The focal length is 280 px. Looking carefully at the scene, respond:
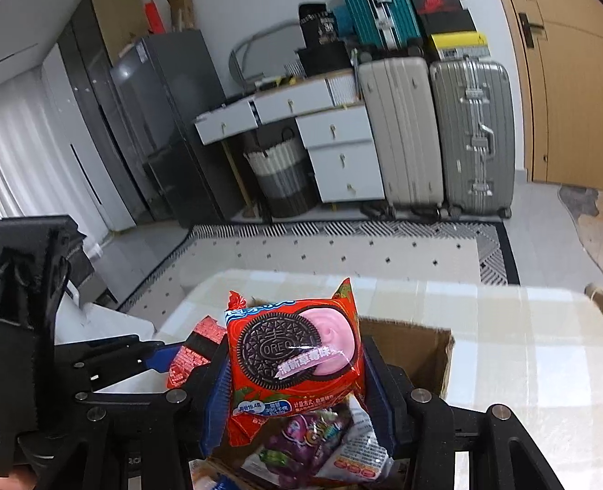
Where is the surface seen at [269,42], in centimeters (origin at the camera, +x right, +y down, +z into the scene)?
(-23.5, -160.2, 178.7)

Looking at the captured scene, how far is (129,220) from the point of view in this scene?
314.4cm

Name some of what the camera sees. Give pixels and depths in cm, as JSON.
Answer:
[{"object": "red Oreo packet", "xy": [294, 354], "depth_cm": 11.3}]

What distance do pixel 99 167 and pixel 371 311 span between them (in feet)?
12.048

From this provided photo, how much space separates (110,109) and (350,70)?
7.684 feet

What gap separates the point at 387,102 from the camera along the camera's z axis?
1.247 m

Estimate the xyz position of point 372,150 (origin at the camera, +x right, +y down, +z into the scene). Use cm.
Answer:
(39.1, -52.7, 146.6)

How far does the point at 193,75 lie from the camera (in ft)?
6.263

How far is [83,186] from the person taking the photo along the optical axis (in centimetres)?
293.2

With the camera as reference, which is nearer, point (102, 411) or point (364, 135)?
point (102, 411)

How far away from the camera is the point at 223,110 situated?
1.666 m

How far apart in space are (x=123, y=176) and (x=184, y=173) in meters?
1.145

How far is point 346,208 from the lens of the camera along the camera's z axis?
1.905 metres

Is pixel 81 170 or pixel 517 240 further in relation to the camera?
pixel 81 170

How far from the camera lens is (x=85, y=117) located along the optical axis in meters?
2.334

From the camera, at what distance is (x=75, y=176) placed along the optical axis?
280.5 centimetres

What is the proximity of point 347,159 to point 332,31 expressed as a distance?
773mm

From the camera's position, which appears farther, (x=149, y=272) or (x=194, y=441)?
(x=149, y=272)
